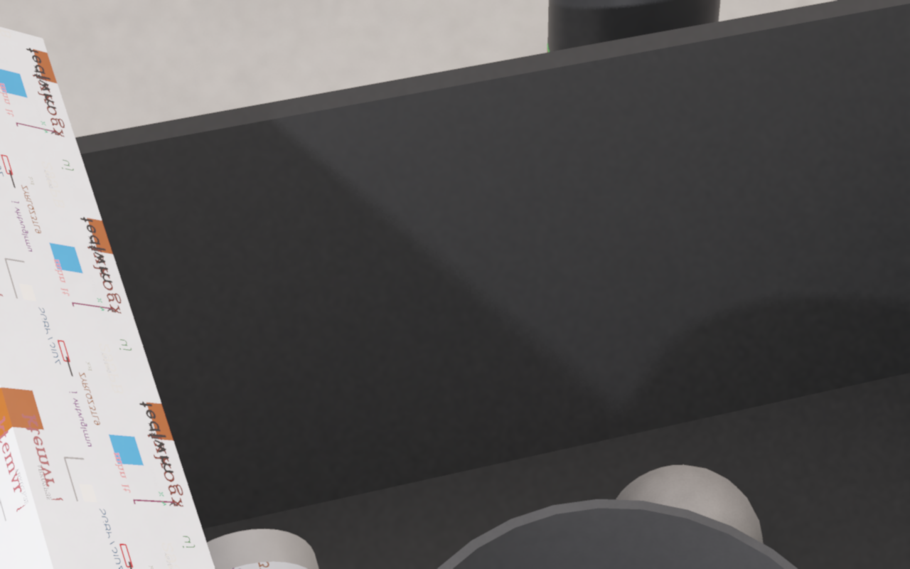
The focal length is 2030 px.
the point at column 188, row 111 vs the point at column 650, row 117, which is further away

point at column 188, row 111

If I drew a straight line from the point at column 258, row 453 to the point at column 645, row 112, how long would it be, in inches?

8.8

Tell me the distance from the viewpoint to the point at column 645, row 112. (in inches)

32.0

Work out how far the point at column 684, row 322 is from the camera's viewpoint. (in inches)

35.4

